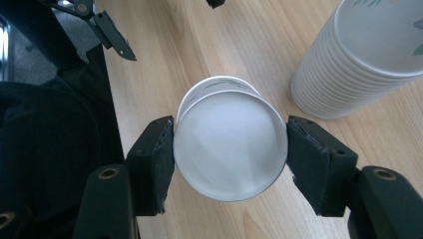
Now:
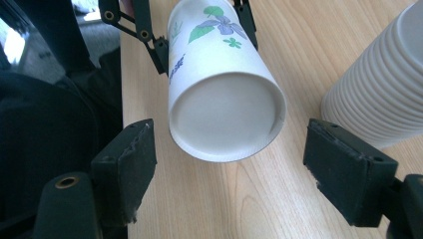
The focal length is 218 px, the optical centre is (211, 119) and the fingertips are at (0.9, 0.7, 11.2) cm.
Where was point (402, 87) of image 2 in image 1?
[343, 72]
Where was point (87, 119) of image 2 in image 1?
[85, 116]
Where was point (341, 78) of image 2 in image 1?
[303, 59]
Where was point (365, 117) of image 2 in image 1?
[321, 94]
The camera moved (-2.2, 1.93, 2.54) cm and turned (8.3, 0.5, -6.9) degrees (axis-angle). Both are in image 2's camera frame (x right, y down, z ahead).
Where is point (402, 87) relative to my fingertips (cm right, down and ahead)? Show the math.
In image 1: (343, 72)
Lens distortion: small
Without the rotation = (343, 72) rotated by (-8.3, -0.5, 6.9) degrees = (341, 120)
Parallax in x = 341 − 402 = -61 px
Pixels from centre = 341 − 211 = 130 px
Depth = (focal length × move right − pixels from centre × move ahead) / parallax = (218 × (-2.2) − 130 × 2.54) / (-61) = (-479.6 − 330.2) / (-61) = -809.8 / (-61) = 13.3 cm
Right of the camera ≈ 11.8 cm
Down from the camera ≈ -2.0 cm
Offset = (right, down, depth) − fingertips = (11.8, -2.0, 13.3) − (0.9, 0.7, 11.2) = (10.9, -2.7, 2.1) cm
Between the fingers? no
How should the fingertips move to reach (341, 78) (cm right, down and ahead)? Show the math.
In image 1: (303, 59)
Lens distortion: small
Without the rotation = (303, 59) rotated by (-8.3, -0.5, 6.9) degrees = (303, 103)
Parallax in x = 303 − 341 = -38 px
Pixels from centre = 303 − 211 = 92 px
Depth = (focal length × move right − pixels from centre × move ahead) / parallax = (218 × (-2.2) − 92 × 2.54) / (-38) = (-479.6 − 233.68) / (-38) = -713.28 / (-38) = 18.8 cm
Right of the camera ≈ 11.4 cm
Down from the camera ≈ -3.6 cm
Offset = (right, down, depth) − fingertips = (11.4, -3.6, 18.8) − (0.9, 0.7, 11.2) = (10.5, -4.3, 7.6) cm
Between the fingers? no
